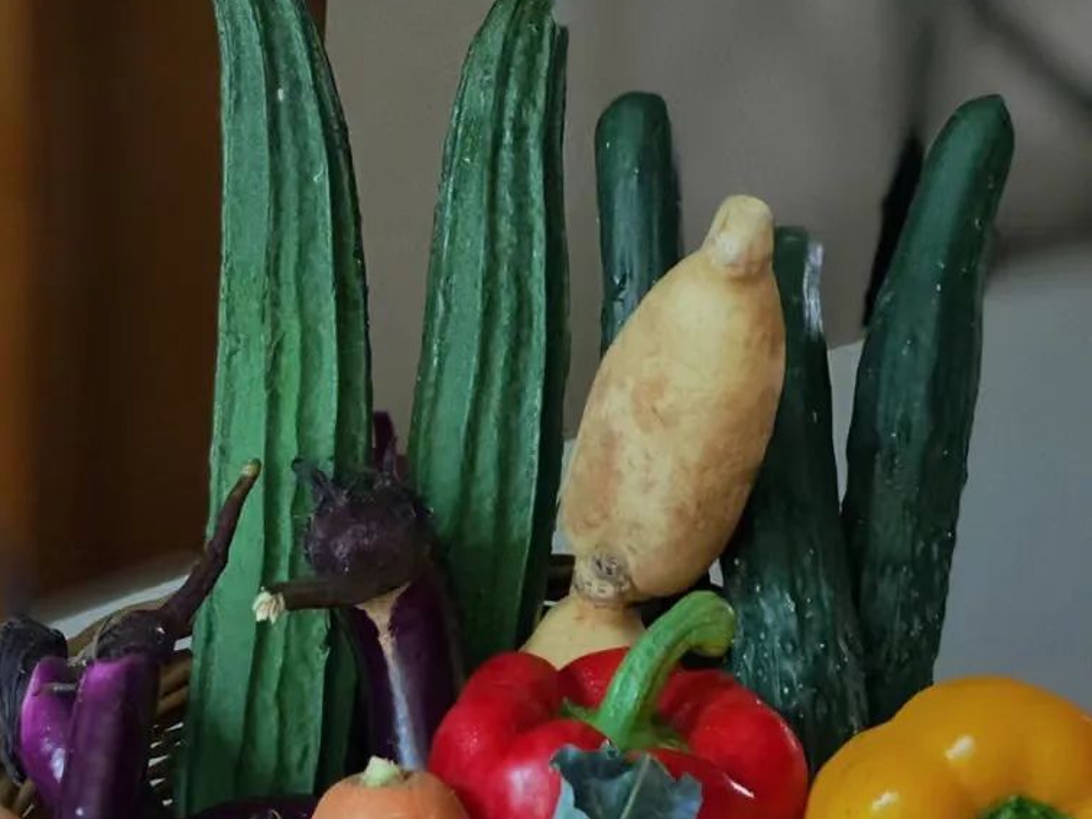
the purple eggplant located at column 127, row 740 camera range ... 96.0 centimetres
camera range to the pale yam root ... 99.0 centimetres
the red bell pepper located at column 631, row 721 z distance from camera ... 95.2 centimetres
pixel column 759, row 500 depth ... 103.3 centimetres
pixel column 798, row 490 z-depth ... 103.3 centimetres
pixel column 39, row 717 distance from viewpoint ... 97.1 centimetres
